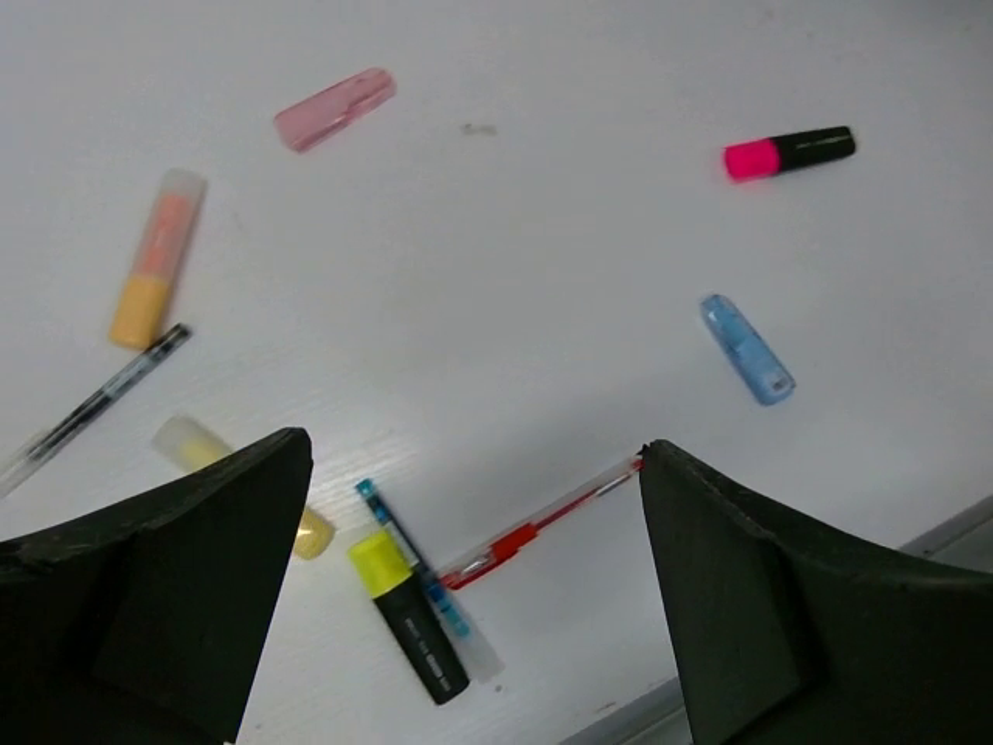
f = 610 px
I need to move sideways to line up with the orange highlighter located at (x=143, y=303), and the move is 208 millimeters left.
The gap from the gripper tips to the red pen located at (x=501, y=550) is around 241 millimeters.
The forward distance from the fingertips along the tool axis to the pale yellow highlighter located at (x=183, y=441) is 115 millimeters.
